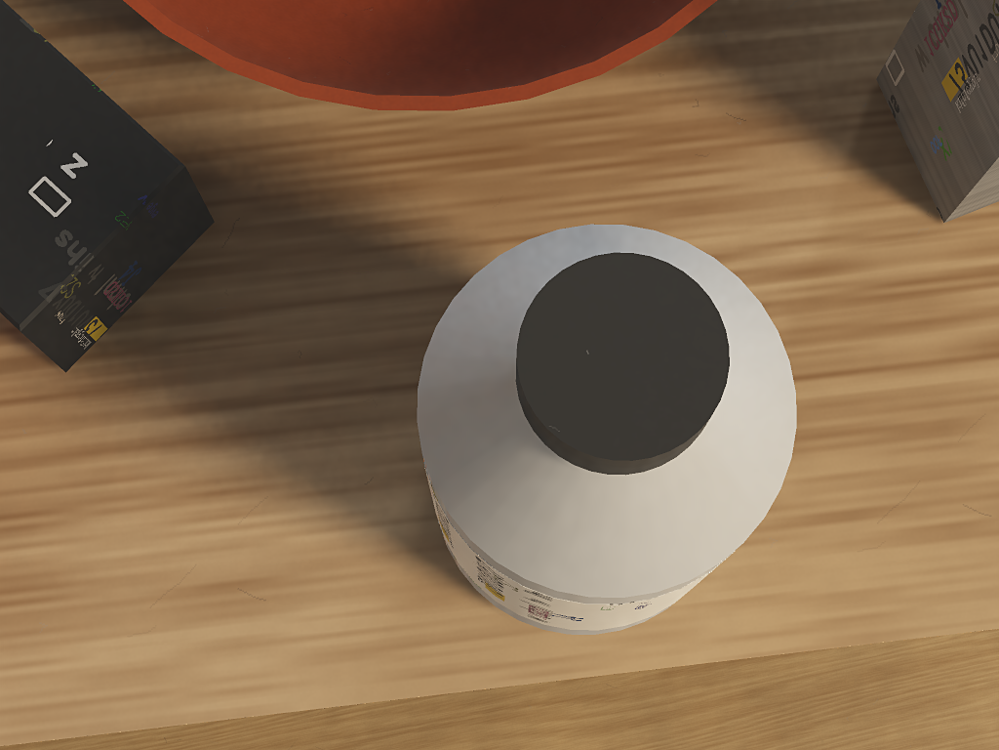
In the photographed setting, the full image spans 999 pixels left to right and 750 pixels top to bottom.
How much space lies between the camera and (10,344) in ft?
1.28

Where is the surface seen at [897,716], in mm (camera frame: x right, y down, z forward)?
(236, 203, 1098)

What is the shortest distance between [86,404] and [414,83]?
0.10 metres

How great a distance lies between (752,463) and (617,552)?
1.00 inches

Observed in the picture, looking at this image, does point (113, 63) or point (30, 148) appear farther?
point (113, 63)

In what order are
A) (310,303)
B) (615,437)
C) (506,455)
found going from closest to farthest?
(615,437) < (506,455) < (310,303)

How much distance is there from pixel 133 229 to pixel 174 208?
0.01 meters

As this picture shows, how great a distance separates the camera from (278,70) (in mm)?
357

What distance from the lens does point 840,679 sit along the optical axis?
1.10m

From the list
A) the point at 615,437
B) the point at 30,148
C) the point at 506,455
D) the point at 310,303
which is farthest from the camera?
the point at 310,303

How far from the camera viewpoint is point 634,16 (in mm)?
375

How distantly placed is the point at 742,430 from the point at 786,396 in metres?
0.02

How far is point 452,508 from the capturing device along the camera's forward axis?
29.3 centimetres

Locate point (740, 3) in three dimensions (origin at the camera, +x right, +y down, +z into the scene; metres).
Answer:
(0.053, -0.082, 0.406)

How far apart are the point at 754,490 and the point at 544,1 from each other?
0.484ft

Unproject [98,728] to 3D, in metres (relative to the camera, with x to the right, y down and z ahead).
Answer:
(-0.081, 0.071, 0.374)

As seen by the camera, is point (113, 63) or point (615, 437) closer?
point (615, 437)

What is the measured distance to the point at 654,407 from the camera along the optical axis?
25.8 centimetres

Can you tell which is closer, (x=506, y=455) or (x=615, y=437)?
(x=615, y=437)

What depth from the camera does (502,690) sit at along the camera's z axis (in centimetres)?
110.0

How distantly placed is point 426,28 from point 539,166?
38 mm

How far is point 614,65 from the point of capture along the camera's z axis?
0.35 meters

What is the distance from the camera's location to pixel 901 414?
0.39 meters
